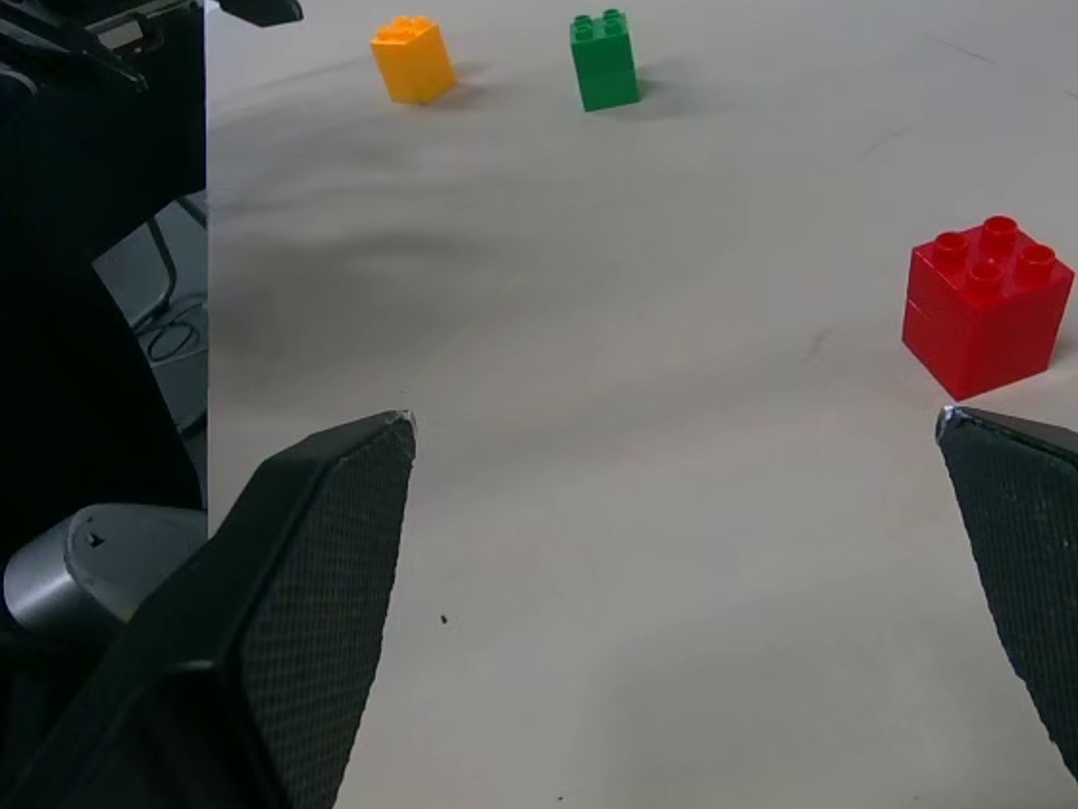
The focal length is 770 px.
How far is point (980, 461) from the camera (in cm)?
9.2
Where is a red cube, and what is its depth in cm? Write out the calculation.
Pixel: (986, 287)
Endpoints: (903, 332), (1073, 276)
Size in the image = √((1073 − 903)² + (332 − 276)²) = 179 px
True size ≈ 4.5 cm
Depth = focal length × true size / size in the image = 770 × 4.5 / 179 = 19.4 cm
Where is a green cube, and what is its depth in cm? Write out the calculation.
Pixel: (601, 41)
Endpoints: (596, 18), (612, 105)
Size in the image = √((612 − 596)² + (105 − 18)²) = 88 px
True size ≈ 4.4 cm
Depth = focal length × true size / size in the image = 770 × 4.4 / 88 = 38.5 cm
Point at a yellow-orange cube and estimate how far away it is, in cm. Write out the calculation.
Pixel: (409, 47)
Endpoints: (398, 17), (427, 103)
Size in the image = √((427 − 398)² + (103 − 17)²) = 91 px
True size ≈ 4.9 cm
Depth = focal length × true size / size in the image = 770 × 4.9 / 91 = 41.5 cm
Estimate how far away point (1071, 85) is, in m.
0.310
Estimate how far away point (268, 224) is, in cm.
36.6
